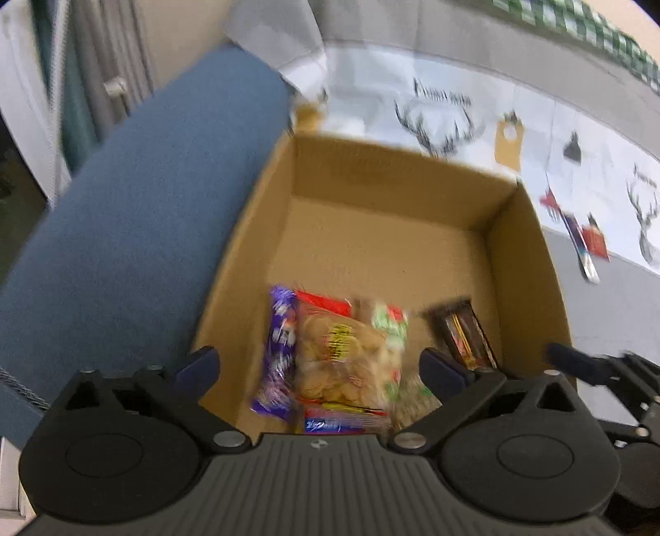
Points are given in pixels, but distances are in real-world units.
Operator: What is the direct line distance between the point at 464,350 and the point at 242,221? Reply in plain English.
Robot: A straight line from the point at 464,350 to the point at 242,221 would be 9.2 inches long.
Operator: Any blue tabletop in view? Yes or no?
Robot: no
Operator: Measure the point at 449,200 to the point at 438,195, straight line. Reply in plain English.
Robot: Straight-line distance, the point at 449,200 to the point at 438,195: 0.6 inches.
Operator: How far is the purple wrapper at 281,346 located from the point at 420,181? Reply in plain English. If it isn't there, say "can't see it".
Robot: The purple wrapper at 281,346 and the point at 420,181 sit about 9.3 inches from each other.
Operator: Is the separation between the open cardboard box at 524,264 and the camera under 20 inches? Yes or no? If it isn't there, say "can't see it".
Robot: yes
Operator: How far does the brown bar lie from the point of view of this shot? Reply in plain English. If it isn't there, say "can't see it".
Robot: The brown bar lies at roughly 10.9 inches from the camera.
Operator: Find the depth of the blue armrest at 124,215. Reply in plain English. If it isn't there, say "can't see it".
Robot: The blue armrest at 124,215 appears at a camera distance of 7.6 inches.
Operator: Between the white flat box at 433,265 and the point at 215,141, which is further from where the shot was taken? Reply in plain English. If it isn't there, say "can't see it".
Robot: can't see it
